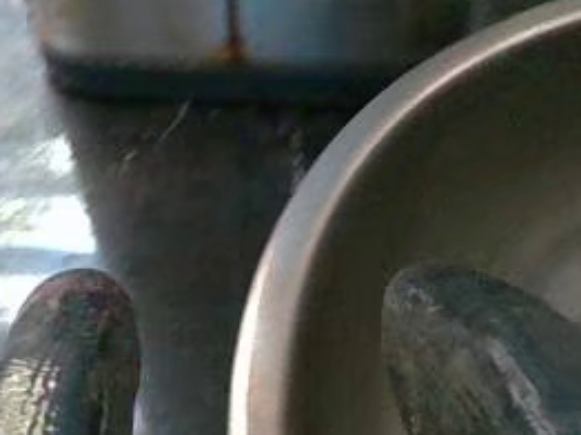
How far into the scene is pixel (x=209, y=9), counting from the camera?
19.0 centimetres

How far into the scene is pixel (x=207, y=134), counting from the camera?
19.4 centimetres

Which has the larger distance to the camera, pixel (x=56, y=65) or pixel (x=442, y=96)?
pixel (x=56, y=65)

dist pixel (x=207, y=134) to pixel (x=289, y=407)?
9.7 centimetres

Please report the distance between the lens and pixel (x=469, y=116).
15.5 centimetres

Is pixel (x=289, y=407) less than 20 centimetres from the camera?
yes

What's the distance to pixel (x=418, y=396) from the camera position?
9.4 centimetres

